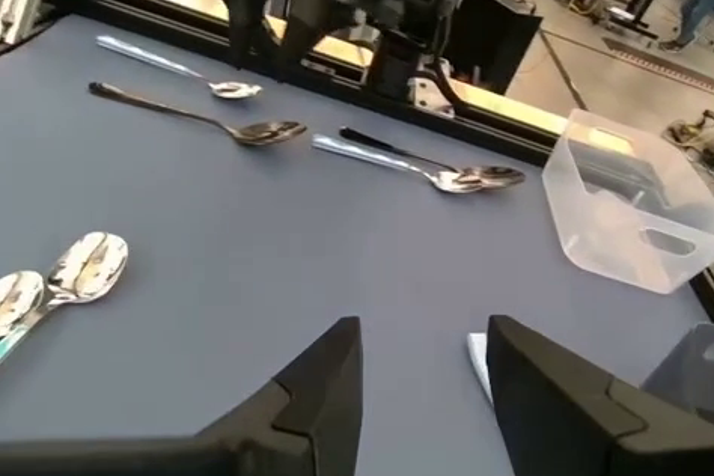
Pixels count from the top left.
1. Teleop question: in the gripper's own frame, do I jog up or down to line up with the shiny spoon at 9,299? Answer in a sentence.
In the gripper frame, pointing straight at the shiny spoon at 9,299 requires the gripper to move down.
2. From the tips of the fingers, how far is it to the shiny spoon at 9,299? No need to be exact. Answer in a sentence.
Distance from the claw tips to the shiny spoon at 9,299 is estimated at 272 millimeters.
